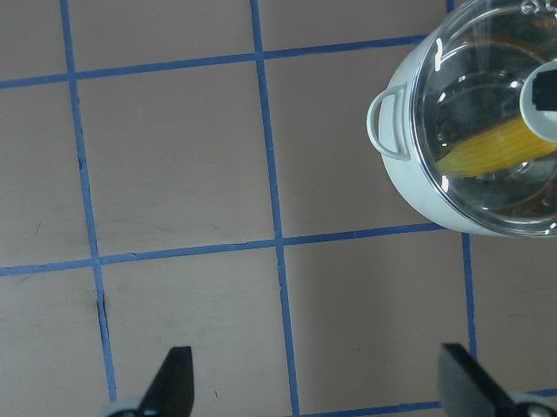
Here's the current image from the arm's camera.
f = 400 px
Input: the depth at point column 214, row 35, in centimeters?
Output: Seen from the camera, point column 214, row 35 lies at a depth of 50.5 centimeters.
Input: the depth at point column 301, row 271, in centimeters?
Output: Seen from the camera, point column 301, row 271 lies at a depth of 52.0 centimeters.
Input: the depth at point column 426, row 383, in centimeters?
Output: Seen from the camera, point column 426, row 383 lies at a depth of 52.6 centimeters.
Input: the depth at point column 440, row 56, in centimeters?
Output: Seen from the camera, point column 440, row 56 lies at a depth of 38.5 centimeters.
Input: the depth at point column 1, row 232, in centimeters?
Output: Seen from the camera, point column 1, row 232 lies at a depth of 52.2 centimeters.
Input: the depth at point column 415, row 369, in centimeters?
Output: Seen from the camera, point column 415, row 369 lies at a depth of 52.5 centimeters.
